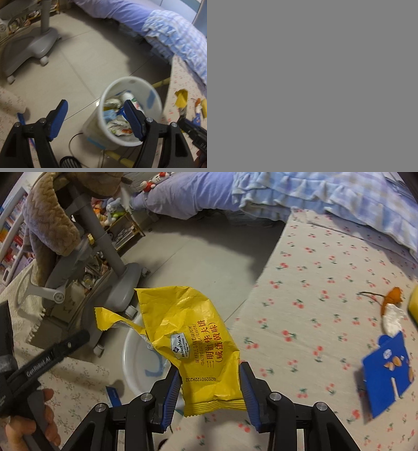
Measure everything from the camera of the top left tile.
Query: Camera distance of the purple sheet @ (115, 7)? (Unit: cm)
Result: Depth: 55.4 cm.
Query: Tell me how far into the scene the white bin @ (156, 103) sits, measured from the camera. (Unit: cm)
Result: The white bin @ (156, 103) sits about 24.7 cm away.
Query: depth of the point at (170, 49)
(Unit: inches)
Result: Maybe 15.4 in.
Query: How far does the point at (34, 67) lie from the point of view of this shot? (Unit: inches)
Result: That's 21.6 in.
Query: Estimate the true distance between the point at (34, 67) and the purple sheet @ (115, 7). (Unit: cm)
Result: Estimated: 77.7 cm.
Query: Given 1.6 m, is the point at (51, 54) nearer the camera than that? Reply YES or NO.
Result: YES
